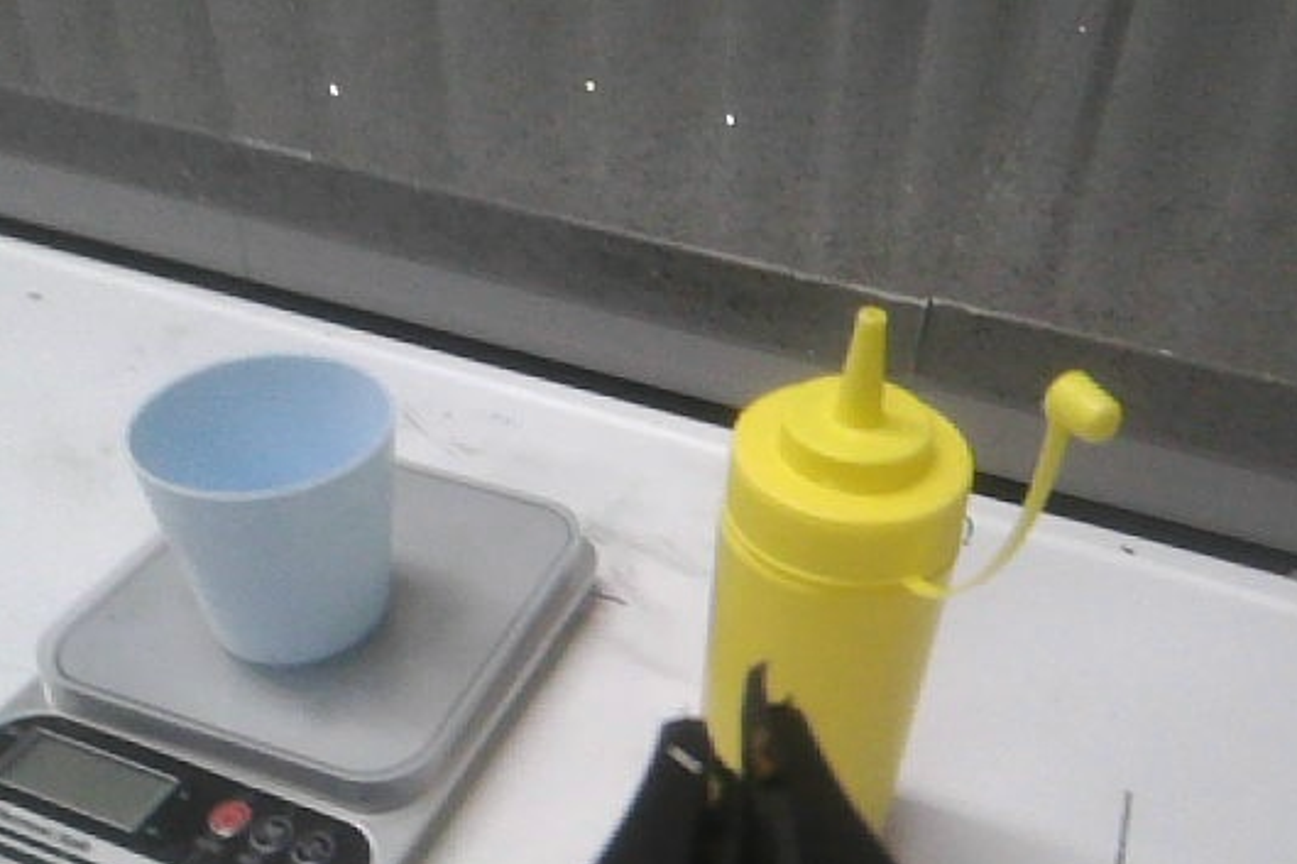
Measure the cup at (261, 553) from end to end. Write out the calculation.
True size: about 9.8 cm
Opposite edges: (261, 356), (261, 664)
Size in the image = 664 - 356 = 308 px
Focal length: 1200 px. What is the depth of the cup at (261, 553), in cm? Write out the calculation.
Distance = focal length * true size / size in the image = 1200 * 9.8 / 308 = 38.2 cm
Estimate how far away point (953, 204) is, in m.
0.587
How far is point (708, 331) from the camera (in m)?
0.556
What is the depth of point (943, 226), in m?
0.568
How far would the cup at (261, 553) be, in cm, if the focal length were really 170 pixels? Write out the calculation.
Distance = focal length * true size / size in the image = 170 * 9.8 / 308 = 5.4 cm
